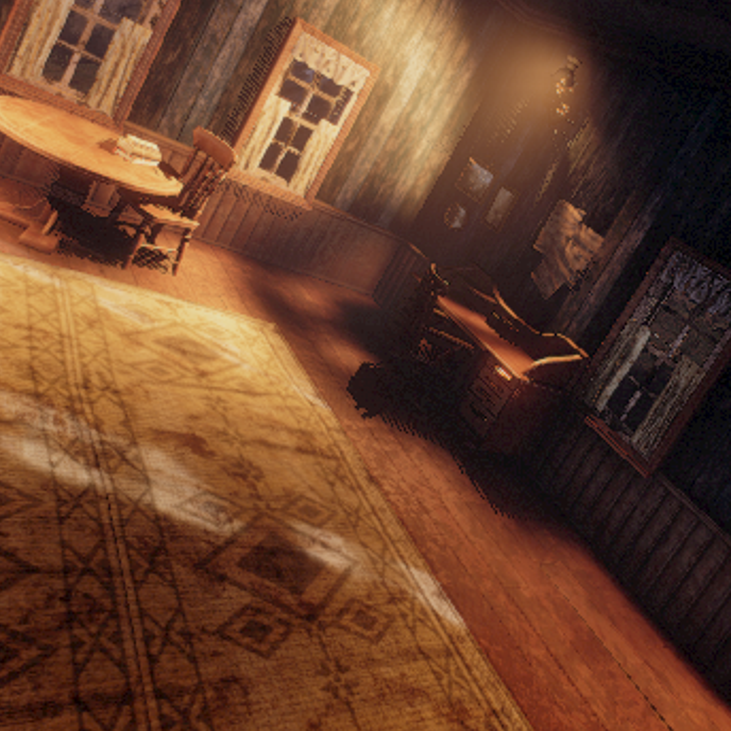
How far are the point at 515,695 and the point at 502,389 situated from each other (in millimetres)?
2567

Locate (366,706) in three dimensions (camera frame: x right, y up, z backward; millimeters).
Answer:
(41, -1412, -3108)

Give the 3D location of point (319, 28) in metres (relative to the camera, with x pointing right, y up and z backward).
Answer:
(-0.44, 3.37, -6.59)

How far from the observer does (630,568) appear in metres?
5.22

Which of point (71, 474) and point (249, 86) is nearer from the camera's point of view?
point (71, 474)

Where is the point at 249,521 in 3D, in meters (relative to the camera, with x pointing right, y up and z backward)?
(-0.55, -0.77, -3.79)

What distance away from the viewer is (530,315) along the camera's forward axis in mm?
6531

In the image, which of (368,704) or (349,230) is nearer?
(368,704)

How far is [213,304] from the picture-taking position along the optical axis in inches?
241

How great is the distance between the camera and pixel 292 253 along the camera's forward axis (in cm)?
788

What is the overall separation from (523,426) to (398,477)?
144 centimetres

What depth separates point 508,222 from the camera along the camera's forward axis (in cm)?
700

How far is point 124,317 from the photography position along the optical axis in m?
5.04

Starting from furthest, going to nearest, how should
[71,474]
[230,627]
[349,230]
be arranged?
[349,230] → [71,474] → [230,627]

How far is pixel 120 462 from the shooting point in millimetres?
3748

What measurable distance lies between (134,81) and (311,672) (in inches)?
206

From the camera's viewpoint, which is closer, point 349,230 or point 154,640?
point 154,640

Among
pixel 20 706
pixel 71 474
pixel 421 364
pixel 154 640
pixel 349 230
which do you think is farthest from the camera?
pixel 349 230

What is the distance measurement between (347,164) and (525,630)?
5.24 meters

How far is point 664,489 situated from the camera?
5.08m

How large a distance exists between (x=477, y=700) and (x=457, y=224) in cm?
531

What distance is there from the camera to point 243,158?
7.01 m

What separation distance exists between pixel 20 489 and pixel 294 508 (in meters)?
1.34
